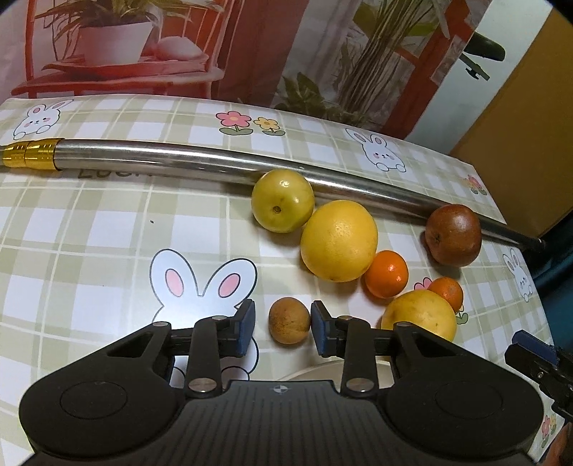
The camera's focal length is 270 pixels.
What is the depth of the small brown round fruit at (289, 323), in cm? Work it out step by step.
Actual size ≈ 2.9 cm
Endpoints: (289, 296), (289, 344)
Apparent size = 344 - 296 = 48 px
Distance from the camera = focal length * actual size / apparent size = 270 * 2.9 / 48 = 16.3 cm
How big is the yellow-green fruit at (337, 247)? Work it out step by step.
Actual size ≈ 5.7 cm
Endpoints: (329, 280), (349, 201)
Apparent size = sqrt((349 - 329)^2 + (280 - 201)^2) = 81 px
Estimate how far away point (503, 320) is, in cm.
24.4
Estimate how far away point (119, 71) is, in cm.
35.1
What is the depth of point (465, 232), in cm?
21.4
